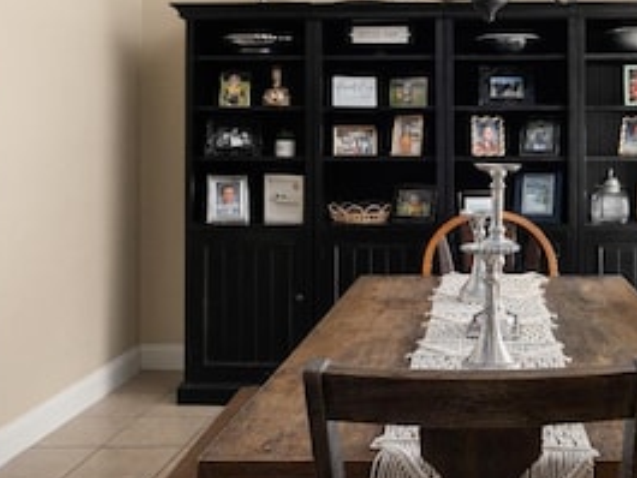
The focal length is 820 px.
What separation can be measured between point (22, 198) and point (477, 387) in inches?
119

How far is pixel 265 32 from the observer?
4322mm

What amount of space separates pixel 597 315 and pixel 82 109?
2.78 meters

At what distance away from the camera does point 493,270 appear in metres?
1.81

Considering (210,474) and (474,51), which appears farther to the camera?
(474,51)

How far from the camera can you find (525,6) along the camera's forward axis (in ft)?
12.7

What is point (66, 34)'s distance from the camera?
3.98 meters

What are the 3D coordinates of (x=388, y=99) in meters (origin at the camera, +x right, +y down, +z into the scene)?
(0.37, -0.73, 4.30)

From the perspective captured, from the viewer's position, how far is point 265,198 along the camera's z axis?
14.4 feet

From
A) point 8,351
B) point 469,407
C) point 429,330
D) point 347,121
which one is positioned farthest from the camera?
point 347,121

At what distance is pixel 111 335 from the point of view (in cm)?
462

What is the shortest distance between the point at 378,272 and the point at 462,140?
2.73 feet

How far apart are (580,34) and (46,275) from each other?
2710mm

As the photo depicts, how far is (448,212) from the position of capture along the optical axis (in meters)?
4.09

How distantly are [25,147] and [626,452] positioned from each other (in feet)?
10.4

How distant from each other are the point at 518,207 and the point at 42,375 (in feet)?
7.64

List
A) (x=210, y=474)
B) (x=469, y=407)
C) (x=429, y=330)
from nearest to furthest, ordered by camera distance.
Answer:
1. (x=469, y=407)
2. (x=210, y=474)
3. (x=429, y=330)

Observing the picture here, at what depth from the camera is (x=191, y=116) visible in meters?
4.29

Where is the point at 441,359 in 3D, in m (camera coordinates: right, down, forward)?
(0.29, 0.27, 1.92)

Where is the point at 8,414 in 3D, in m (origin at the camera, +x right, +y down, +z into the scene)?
(-1.20, 0.68, 3.69)

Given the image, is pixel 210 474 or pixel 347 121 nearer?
pixel 210 474

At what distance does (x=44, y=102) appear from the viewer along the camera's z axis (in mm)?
3838

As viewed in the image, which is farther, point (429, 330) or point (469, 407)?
point (429, 330)
